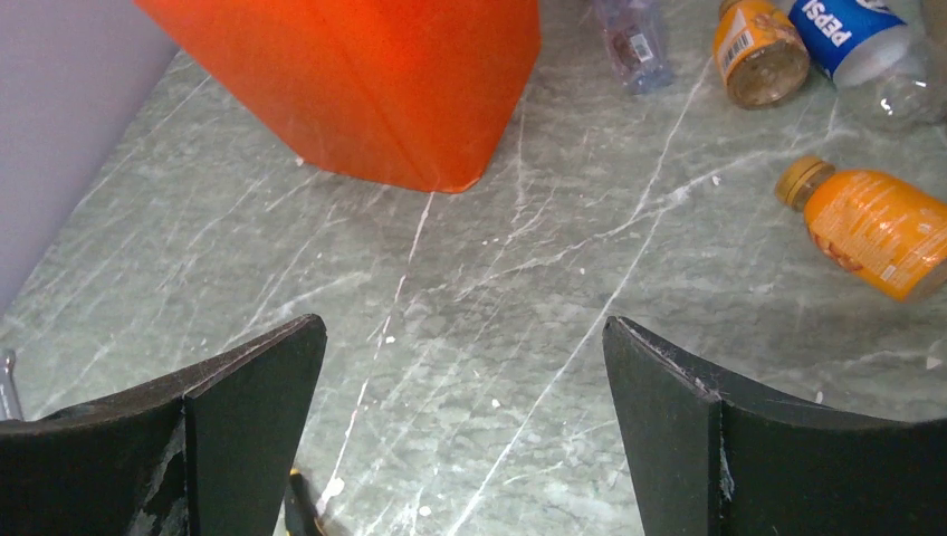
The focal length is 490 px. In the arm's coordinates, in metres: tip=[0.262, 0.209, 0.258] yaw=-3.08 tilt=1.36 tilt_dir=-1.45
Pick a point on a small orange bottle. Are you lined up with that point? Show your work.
Small orange bottle: at (876, 222)
Spot straight below the gripper: (569, 439)
Error right in the image ≈ 0.217 m
Error up in the image ≈ 0.118 m
Image right, in the arm's axes = (cos(yaw), sin(yaw)) = (cos(-3.08), sin(-3.08)) = (-0.998, -0.062)
Image up, in the arm's axes = (-sin(yaw), cos(yaw)) = (0.062, -0.998)
Move = error right * image right + error up * image up = 0.217 * (-0.998, -0.062) + 0.118 * (0.062, -0.998) = (-0.209, -0.131) m
New position = tip + move = (0.262, 0.209) + (-0.209, -0.131) = (0.053, 0.078) m
Length of the move = sqrt((-0.209)^2 + (-0.131)^2) = 0.247 m
Lined up (within 0.02 m)? 0.247 >= 0.02, so no
